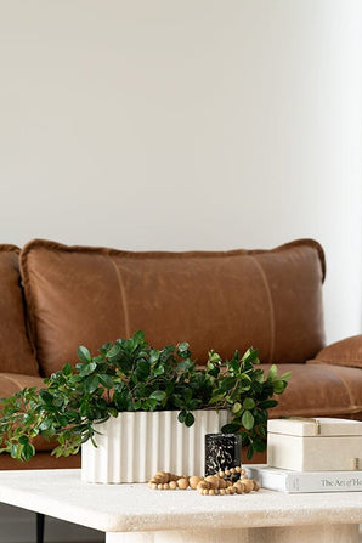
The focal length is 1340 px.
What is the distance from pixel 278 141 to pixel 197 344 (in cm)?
104

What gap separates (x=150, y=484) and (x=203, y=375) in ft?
0.80

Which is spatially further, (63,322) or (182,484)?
(63,322)

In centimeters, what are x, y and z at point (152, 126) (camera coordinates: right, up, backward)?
(-10, 49, -462)

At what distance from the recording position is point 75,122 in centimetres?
451

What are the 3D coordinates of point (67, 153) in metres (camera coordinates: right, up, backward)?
(-0.38, 0.39, -4.49)

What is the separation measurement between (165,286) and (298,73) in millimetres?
1159

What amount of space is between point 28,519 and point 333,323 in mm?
1328

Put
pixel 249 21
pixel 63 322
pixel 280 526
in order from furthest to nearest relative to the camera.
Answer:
pixel 249 21
pixel 63 322
pixel 280 526

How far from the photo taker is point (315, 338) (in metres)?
4.26

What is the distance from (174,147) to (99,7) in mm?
528

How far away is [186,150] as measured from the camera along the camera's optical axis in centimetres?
466

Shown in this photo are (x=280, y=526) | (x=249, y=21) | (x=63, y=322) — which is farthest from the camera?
(x=249, y=21)

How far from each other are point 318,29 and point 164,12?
59cm

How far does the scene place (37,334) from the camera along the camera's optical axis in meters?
3.99

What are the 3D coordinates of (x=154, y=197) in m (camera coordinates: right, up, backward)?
(-0.09, 0.25, -4.60)

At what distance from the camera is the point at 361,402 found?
144 inches

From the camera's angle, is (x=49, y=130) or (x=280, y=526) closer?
(x=280, y=526)

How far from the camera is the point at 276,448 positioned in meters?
2.55

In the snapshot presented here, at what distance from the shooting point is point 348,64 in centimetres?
489

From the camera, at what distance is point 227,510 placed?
2171 mm

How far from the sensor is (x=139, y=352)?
8.41 ft

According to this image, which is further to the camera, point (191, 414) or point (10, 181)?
point (10, 181)
